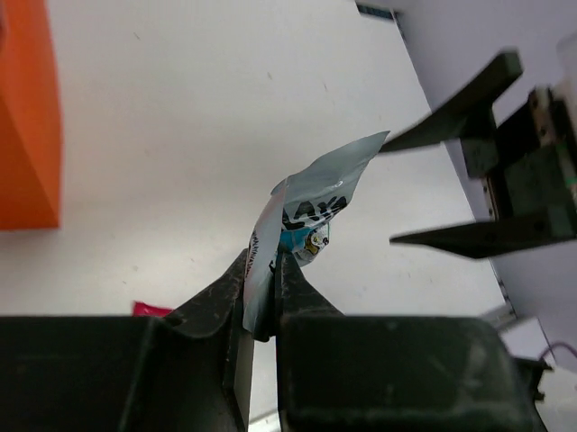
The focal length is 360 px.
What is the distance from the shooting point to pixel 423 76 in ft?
2.719

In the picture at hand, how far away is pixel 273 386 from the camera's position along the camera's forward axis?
43.5 centimetres

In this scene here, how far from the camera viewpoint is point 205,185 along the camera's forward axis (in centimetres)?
47.6

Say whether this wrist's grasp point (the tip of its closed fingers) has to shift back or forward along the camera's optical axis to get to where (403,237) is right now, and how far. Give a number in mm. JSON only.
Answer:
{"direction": "forward", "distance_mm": 137}

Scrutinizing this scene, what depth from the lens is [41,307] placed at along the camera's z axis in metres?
0.355

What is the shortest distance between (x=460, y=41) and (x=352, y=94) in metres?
0.298

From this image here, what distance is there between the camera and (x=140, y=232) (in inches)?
16.52

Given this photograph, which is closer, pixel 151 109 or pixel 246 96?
pixel 151 109

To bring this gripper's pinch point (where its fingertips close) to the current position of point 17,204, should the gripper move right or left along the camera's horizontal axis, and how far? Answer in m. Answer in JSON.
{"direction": "left", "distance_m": 0.225}

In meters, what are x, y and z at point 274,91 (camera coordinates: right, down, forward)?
(-0.012, -0.211, 0.581)

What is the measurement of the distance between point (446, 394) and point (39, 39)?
383 millimetres

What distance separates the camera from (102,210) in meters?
0.408

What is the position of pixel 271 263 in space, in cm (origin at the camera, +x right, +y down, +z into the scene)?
(-0.3, 1.4, 11.7)

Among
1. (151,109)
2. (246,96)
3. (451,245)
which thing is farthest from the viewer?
(246,96)

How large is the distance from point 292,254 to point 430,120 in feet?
0.667

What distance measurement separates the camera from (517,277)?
2.341 feet

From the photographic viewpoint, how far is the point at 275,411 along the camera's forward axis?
0.428 meters

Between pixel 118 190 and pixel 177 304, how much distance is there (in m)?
0.154

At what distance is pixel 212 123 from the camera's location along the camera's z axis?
1.670 feet

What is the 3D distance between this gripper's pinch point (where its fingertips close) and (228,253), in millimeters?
320

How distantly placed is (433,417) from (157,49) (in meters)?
0.575

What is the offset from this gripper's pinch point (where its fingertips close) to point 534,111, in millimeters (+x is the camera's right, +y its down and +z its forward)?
(170, -88, 79)

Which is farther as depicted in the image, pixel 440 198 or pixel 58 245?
pixel 440 198

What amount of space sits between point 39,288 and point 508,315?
2.594 feet

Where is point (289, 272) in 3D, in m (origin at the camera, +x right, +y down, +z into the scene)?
(0.003, 0.017, 0.115)

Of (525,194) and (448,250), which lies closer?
(525,194)

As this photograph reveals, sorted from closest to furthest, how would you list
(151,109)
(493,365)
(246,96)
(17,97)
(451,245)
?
(493,365) → (17,97) → (451,245) → (151,109) → (246,96)
